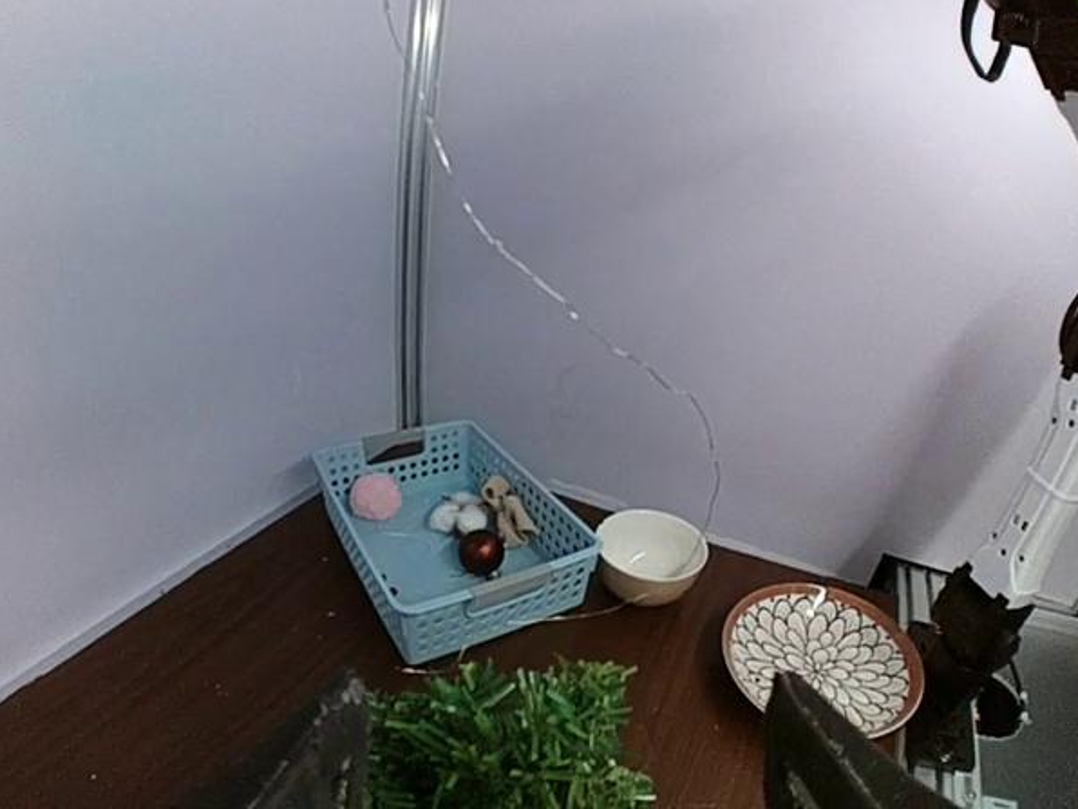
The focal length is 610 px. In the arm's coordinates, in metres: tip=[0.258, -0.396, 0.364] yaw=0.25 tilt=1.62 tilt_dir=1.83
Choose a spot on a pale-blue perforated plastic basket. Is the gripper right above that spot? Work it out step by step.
Pale-blue perforated plastic basket: at (440, 610)
Going straight down, the gripper lands: below the image
Error right in the image ≈ -0.086 m
Error up in the image ≈ 0.308 m
Image right, in the arm's axes = (cos(yaw), sin(yaw)) = (cos(0.25), sin(0.25)) = (0.969, 0.247)
Image up, in the arm's axes = (-sin(yaw), cos(yaw)) = (-0.247, 0.969)
Move = error right × image right + error up × image up = -0.086 × (0.969, 0.247) + 0.308 × (-0.247, 0.969) = (-0.159, 0.277) m
Target = tip + move = (0.258, -0.396) + (-0.159, 0.277) = (0.099, -0.119) m
Distance to move = √((-0.159)² + 0.277²) = 0.319 m
Lined up (within 0.02 m)? 0.319 ≥ 0.02, so no
